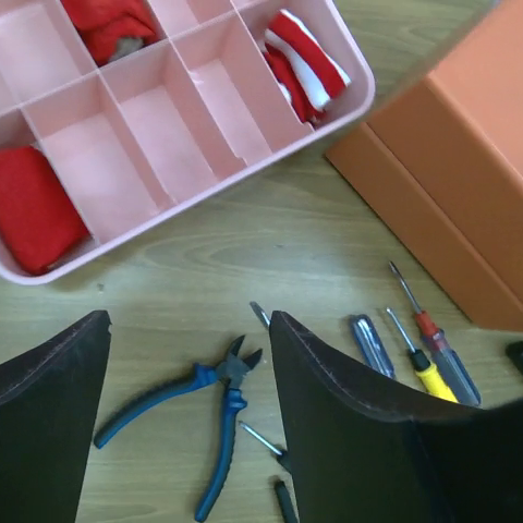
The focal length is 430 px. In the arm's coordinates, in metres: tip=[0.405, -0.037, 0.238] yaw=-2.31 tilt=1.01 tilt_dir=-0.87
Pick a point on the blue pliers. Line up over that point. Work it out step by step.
Blue pliers: at (233, 367)
Spot straight below the gripper: (149, 321)
Error right in the picture ~ 0.069 m
Error up in the picture ~ -0.039 m
Picture right, in the arm's axes = (cos(yaw), sin(yaw)) = (cos(-2.31), sin(-2.31)) = (-0.674, -0.739)
Picture up, in the arm's axes = (-sin(yaw), cos(yaw)) = (0.739, -0.674)
Move = error right * picture right + error up * picture up = 0.069 * (-0.674, -0.739) + (-0.039) * (0.739, -0.674) = (-0.075, -0.025) m
Target = tip + move = (0.405, -0.037) + (-0.075, -0.025) = (0.330, -0.062) m
Distance to move = sqrt((-0.075)**2 + (-0.025)**2) = 0.079 m
Lined up already (within 0.02 m)? 0.079 >= 0.02, so no
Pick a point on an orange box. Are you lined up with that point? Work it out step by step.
Orange box: at (451, 168)
Spot straight below the gripper: (149, 321)
Error right in the picture ~ 0.201 m
Error up in the picture ~ 0.105 m
Picture right, in the arm's axes = (cos(yaw), sin(yaw)) = (cos(-2.31), sin(-2.31)) = (-0.674, -0.739)
Picture up, in the arm's axes = (-sin(yaw), cos(yaw)) = (0.739, -0.674)
Move = error right * picture right + error up * picture up = 0.201 * (-0.674, -0.739) + 0.105 * (0.739, -0.674) = (-0.058, -0.219) m
Target = tip + move = (0.405, -0.037) + (-0.058, -0.219) = (0.347, -0.256) m
Distance to move = sqrt((-0.058)**2 + (-0.219)**2) = 0.227 m
Lined up (within 0.02 m)? 0.227 >= 0.02, so no
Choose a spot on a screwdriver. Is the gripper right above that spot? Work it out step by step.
Screwdriver: at (449, 364)
Spot straight below the gripper: (149, 321)
Error right in the picture ~ 0.276 m
Error up in the picture ~ -0.041 m
Picture right, in the arm's axes = (cos(yaw), sin(yaw)) = (cos(-2.31), sin(-2.31)) = (-0.674, -0.739)
Picture up, in the arm's axes = (-sin(yaw), cos(yaw)) = (0.739, -0.674)
Move = error right * picture right + error up * picture up = 0.276 * (-0.674, -0.739) + (-0.041) * (0.739, -0.674) = (-0.216, -0.176) m
Target = tip + move = (0.405, -0.037) + (-0.216, -0.176) = (0.189, -0.213) m
Distance to move = sqrt((-0.216)**2 + (-0.176)**2) = 0.279 m
Lined up (within 0.02 m)? 0.279 >= 0.02, so no
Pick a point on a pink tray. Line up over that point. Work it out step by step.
Pink tray: at (149, 133)
Spot straight below the gripper: (149, 321)
Error right in the picture ~ -0.002 m
Error up in the picture ~ 0.164 m
Picture right, in the arm's axes = (cos(yaw), sin(yaw)) = (cos(-2.31), sin(-2.31)) = (-0.674, -0.739)
Picture up, in the arm's axes = (-sin(yaw), cos(yaw)) = (0.739, -0.674)
Move = error right * picture right + error up * picture up = -0.002 * (-0.674, -0.739) + 0.164 * (0.739, -0.674) = (0.123, -0.109) m
Target = tip + move = (0.405, -0.037) + (0.123, -0.109) = (0.528, -0.146) m
Distance to move = sqrt(0.123**2 + (-0.109)**2) = 0.164 m
Lined up already (within 0.02 m)? 0.164 >= 0.02, so no
